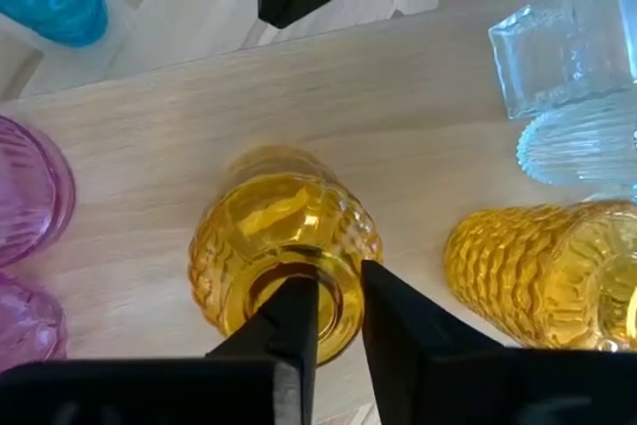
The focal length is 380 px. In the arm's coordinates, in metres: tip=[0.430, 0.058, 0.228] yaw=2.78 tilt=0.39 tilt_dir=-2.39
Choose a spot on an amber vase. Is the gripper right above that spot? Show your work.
Amber vase: at (278, 266)
Going straight down, the gripper lands at: (341, 277)
Gap right in the image ≈ -0.018 m
Gap up in the image ≈ 0.005 m
Image right, in the arm's axes = (cos(yaw), sin(yaw)) = (cos(2.78), sin(2.78)) = (-0.935, 0.354)
Image up, in the arm's axes = (-sin(yaw), cos(yaw)) = (-0.354, -0.935)
Move = gap right * image right + gap up * image up = -0.018 * (-0.935, 0.354) + 0.005 * (-0.354, -0.935) = (0.015, -0.011) m
New position = tip + move = (0.430, 0.058) + (0.015, -0.011) = (0.445, 0.047) m
Length of the move = sqrt(0.015^2 + (-0.011)^2) = 0.019 m
Lined up (within 0.02 m)? 0.019 < 0.02, so yes
